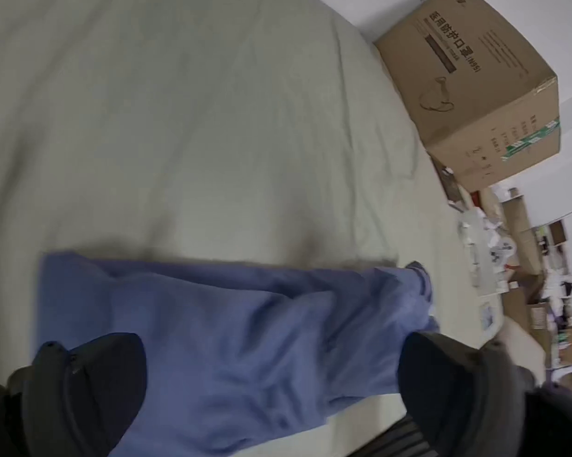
In the real scene, pixel (424, 94) and pixel (321, 139) are separated by 25 in, point to point.
By my estimate, pixel (100, 90) is 7 in from the camera.
In camera coordinates, pixel (125, 312) has a depth of 5 in.
The distance from the camera to pixel (184, 109) is 9 in.
From the camera's viewpoint, the farther of pixel (424, 94) and pixel (321, 139) is pixel (424, 94).
From the viewpoint of this photo, pixel (113, 103) is 7 in away.
The distance separating pixel (184, 109) and pixel (113, 103) is roughly 3 in.
The photo places pixel (373, 17) at a depth of 32 in.
